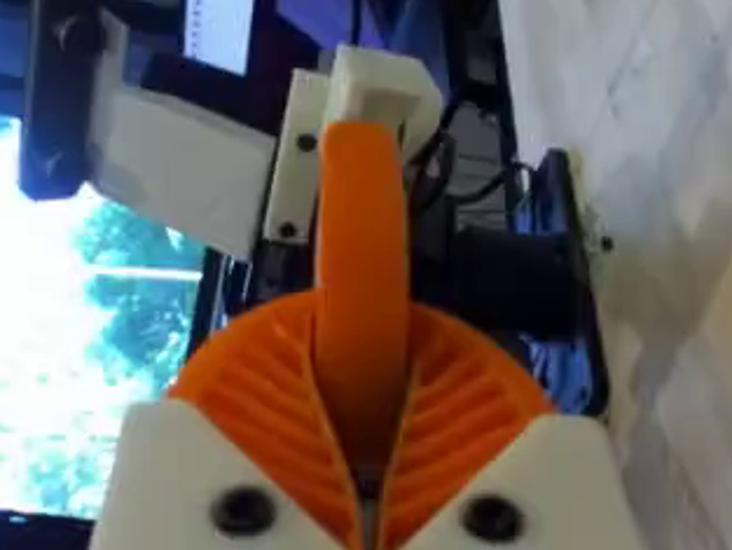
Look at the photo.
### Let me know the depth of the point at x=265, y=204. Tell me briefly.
Measured from the camera, the point at x=265, y=204 is 36.9 centimeters away.

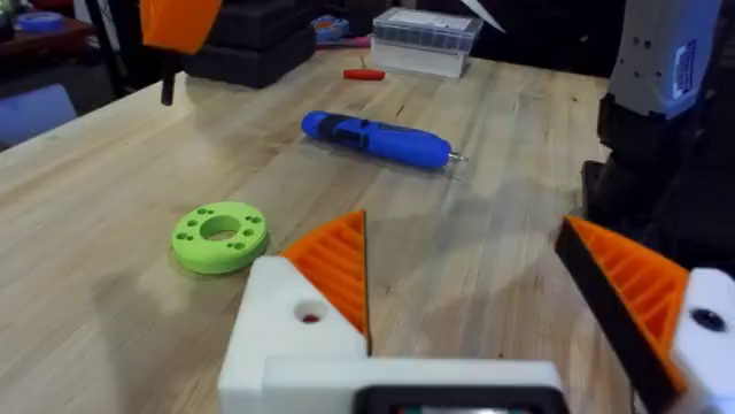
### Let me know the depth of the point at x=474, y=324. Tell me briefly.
Measured from the camera, the point at x=474, y=324 is 35.0 centimeters away.

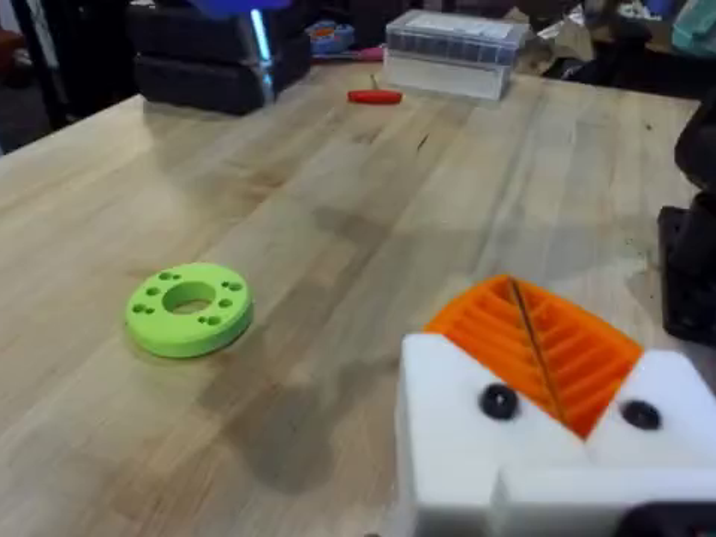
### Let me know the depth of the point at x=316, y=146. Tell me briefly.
Measured from the camera, the point at x=316, y=146 is 66.5 centimeters away.

